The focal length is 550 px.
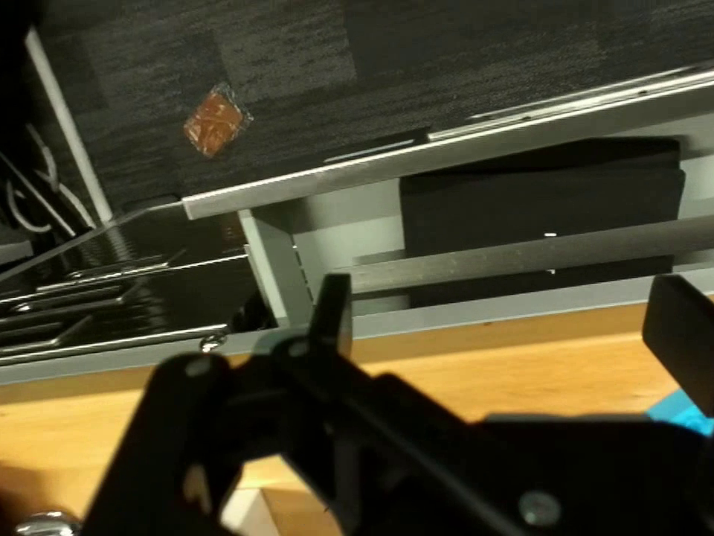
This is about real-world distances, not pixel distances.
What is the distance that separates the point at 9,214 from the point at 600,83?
158.6 cm

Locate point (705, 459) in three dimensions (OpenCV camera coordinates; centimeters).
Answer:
(4.8, 2.6, 7.1)

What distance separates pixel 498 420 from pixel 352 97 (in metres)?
1.256

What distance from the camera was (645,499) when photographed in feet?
0.246

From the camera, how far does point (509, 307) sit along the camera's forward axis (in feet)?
1.183

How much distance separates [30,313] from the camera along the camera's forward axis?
67.9 centimetres

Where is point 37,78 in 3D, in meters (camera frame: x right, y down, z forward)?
(-0.794, -0.473, 1.441)

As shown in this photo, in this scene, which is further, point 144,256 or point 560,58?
point 560,58

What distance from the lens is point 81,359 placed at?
48.3cm

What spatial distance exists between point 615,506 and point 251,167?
1.399 m

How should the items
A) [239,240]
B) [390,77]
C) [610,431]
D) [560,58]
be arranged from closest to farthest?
[610,431] < [239,240] < [560,58] < [390,77]

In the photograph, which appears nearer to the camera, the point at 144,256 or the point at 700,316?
the point at 700,316

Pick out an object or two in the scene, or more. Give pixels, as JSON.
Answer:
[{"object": "block", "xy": [683, 411]}, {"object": "drawer", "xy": [445, 168]}]

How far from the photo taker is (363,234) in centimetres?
47.6

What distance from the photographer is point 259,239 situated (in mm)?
446

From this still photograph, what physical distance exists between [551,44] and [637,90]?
35.44 inches

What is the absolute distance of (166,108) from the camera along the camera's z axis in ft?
4.609

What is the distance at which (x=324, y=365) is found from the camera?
0.109m
